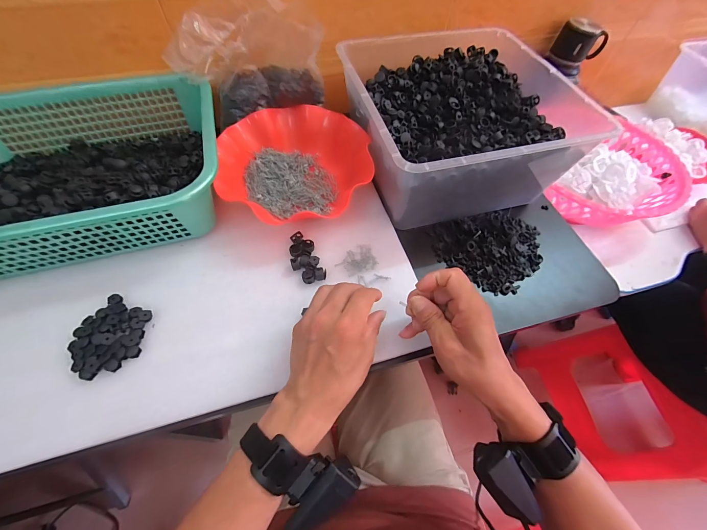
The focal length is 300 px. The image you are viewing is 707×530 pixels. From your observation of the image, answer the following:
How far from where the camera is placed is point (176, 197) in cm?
32.4

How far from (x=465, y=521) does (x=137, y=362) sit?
439mm

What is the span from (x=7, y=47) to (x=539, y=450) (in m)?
0.815

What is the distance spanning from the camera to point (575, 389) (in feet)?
2.821

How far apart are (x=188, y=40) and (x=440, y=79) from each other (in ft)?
1.263

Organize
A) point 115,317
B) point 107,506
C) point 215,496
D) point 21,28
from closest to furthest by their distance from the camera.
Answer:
point 215,496 → point 115,317 → point 21,28 → point 107,506

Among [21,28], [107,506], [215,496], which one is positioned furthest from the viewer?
[107,506]

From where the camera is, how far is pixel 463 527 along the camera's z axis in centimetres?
36.2

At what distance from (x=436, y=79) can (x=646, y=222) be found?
522 millimetres

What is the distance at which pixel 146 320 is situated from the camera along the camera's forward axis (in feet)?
1.149

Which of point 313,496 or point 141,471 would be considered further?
point 141,471

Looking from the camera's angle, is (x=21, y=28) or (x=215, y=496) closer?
(x=215, y=496)

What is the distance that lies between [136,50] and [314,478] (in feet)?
2.151

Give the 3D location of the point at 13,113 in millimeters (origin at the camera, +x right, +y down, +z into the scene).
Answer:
(-505, -226, 443)

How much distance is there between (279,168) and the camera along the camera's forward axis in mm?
472

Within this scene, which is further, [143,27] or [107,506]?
[107,506]

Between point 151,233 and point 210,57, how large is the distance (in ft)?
0.931

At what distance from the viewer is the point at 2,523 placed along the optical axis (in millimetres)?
767

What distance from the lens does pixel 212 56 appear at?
1.470 feet

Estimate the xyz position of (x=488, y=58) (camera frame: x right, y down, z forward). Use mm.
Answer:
(228, -348, 502)

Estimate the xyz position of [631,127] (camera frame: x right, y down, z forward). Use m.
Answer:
(0.579, -0.286, 0.620)

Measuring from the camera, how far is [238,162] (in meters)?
0.457

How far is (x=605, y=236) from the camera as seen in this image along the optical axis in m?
0.587
